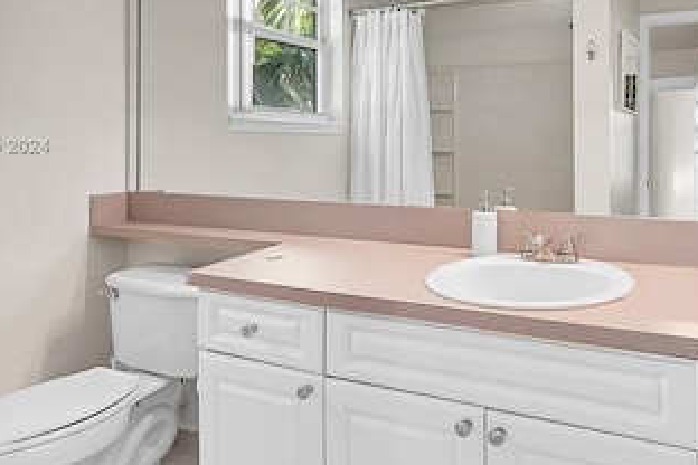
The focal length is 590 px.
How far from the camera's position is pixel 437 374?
1211 millimetres

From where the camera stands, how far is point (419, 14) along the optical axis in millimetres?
1807

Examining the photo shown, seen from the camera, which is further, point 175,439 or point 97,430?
point 175,439

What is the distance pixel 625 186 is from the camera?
1.48 m

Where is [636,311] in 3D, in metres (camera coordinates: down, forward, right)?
(0.15, 1.06, 0.55)

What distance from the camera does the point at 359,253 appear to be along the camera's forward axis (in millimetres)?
1793

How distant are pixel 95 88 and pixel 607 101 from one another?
6.36 feet

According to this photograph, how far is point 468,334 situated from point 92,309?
6.17 ft

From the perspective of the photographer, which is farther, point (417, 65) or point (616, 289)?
point (417, 65)

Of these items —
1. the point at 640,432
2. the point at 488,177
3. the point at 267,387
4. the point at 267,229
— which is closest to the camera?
the point at 640,432

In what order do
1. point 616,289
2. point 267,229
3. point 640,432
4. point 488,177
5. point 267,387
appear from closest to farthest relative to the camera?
point 640,432, point 616,289, point 267,387, point 488,177, point 267,229

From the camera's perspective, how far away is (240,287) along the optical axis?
149cm

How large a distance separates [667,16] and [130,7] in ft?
6.83

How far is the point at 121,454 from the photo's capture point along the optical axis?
220 centimetres

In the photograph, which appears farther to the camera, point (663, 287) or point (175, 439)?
point (175, 439)

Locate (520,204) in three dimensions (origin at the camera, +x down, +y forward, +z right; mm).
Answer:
(-84, 1684, 518)

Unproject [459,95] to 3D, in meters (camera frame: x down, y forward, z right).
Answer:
(-0.43, 1.75, 0.35)

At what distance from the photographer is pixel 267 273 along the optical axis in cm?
154

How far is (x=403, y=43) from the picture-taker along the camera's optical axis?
1.87m

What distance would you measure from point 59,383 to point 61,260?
55cm

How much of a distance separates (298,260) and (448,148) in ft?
1.83

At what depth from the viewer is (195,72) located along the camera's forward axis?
244 cm

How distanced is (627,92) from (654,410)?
2.83 feet
